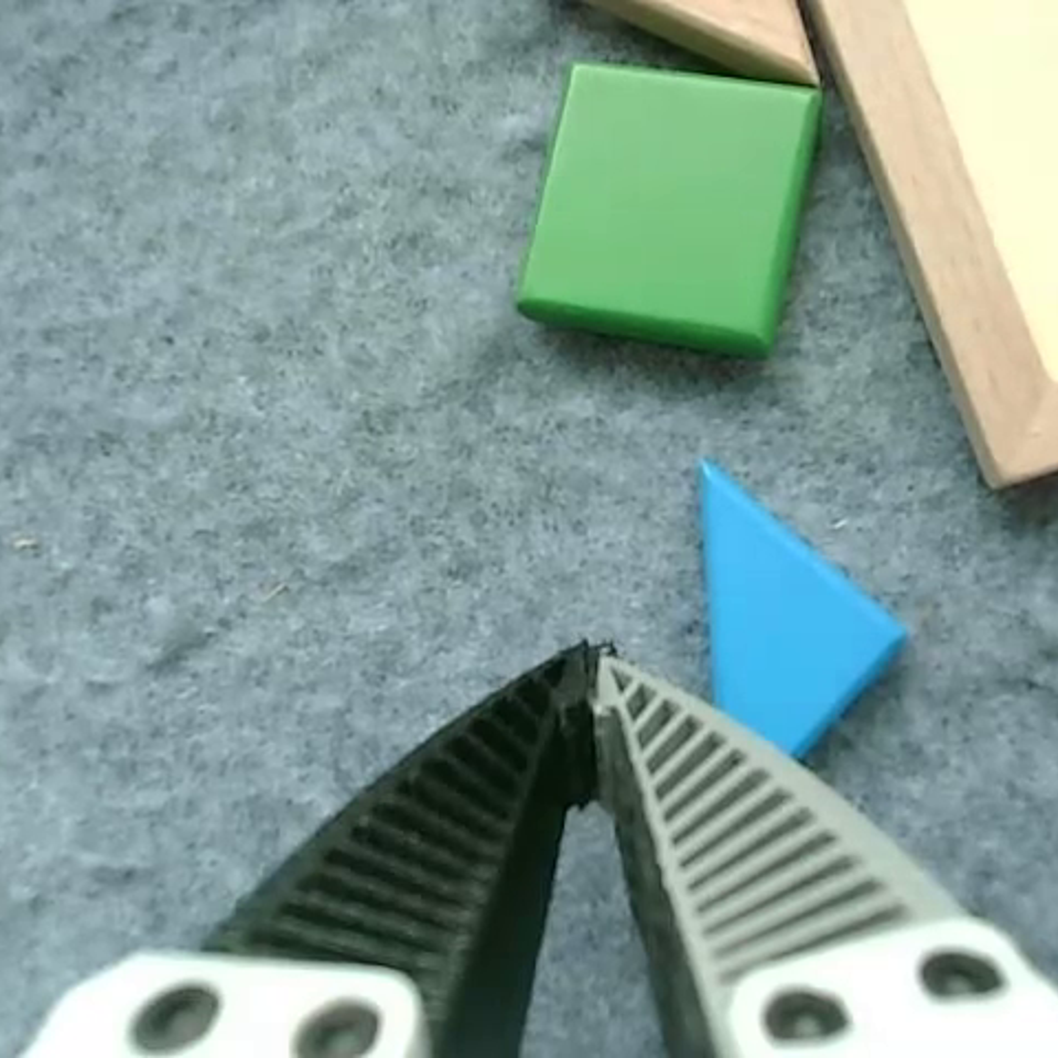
<question>Could you tell me whether the green square at (677,170) would fit into a gap 7.9cm wide?</question>
<answer>yes</answer>
